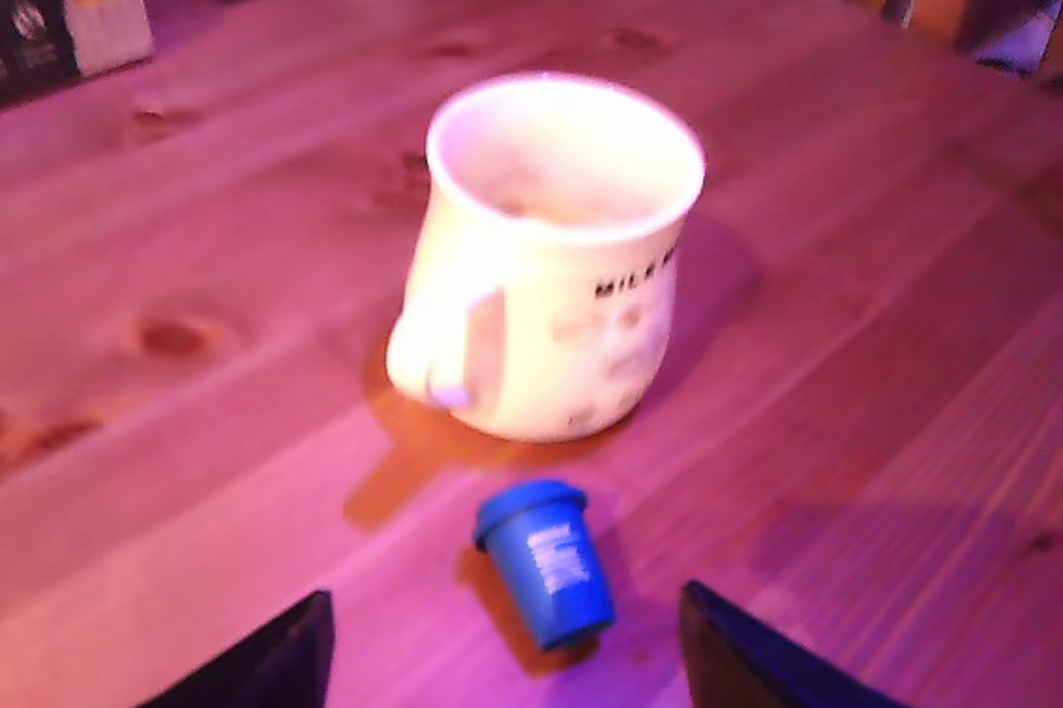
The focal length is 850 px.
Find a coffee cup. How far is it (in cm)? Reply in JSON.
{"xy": [548, 250], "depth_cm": 22.9}
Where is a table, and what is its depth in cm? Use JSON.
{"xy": [147, 456], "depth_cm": 28.0}
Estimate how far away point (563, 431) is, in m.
0.283
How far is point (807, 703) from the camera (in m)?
0.091
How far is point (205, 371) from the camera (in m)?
0.305
